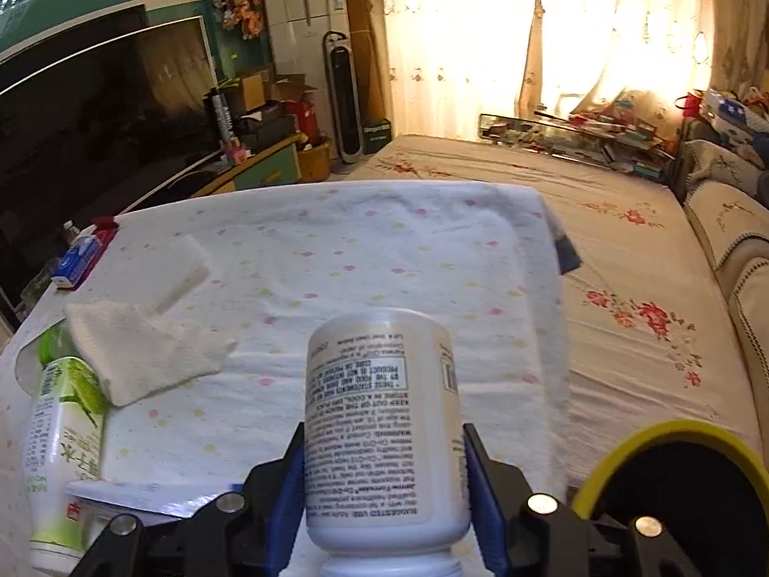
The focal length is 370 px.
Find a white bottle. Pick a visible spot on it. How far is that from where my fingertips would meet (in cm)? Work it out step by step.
Where the fingertips would meet: pixel (387, 445), depth ≈ 12.9 cm
White bottle: pixel (386, 489), depth ≈ 8.2 cm
Forward = object depth − fingertip depth = 8.2 − 12.9 = -4.7 cm
Right of the fingertips ≈ -0.1 cm
Down from the fingertips ≈ -0.2 cm
Distance = √(forward² + right² + down²) = √((-4.7)² + (-0.1)² + (-0.2)²) = 4.7 cm
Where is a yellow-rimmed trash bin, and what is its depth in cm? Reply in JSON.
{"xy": [687, 473], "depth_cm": 23.0}
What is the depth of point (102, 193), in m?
1.190
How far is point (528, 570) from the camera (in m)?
0.061
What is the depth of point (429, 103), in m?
2.225
